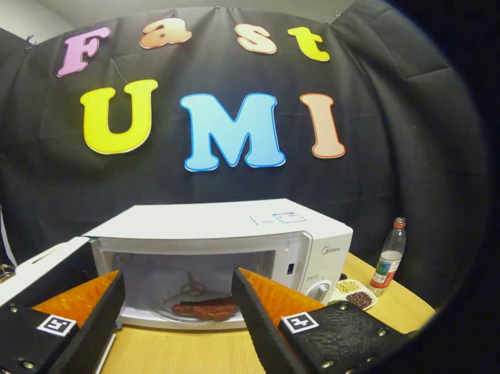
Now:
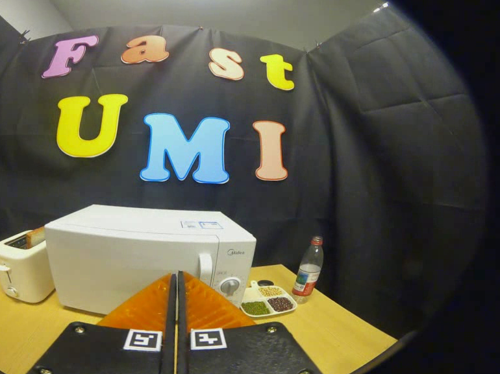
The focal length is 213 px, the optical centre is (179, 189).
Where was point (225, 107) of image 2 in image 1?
[267, 82]
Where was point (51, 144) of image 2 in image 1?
[79, 143]
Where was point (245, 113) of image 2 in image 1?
[288, 86]
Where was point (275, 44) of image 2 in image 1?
[296, 17]
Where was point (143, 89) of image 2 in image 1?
[172, 71]
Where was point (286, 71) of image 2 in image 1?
[317, 42]
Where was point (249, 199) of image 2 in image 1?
[309, 181]
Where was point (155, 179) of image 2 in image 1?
[203, 168]
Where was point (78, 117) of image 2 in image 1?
[104, 110]
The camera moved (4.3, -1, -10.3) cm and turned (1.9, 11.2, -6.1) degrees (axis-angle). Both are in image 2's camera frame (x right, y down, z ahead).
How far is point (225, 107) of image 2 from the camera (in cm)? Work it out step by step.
In image 1: (267, 82)
Lens distortion: too large to triangulate
Estimated depth ~ 82.6 cm
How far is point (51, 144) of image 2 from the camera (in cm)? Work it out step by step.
In image 1: (79, 143)
Lens distortion: too large to triangulate
Estimated depth ~ 75.3 cm
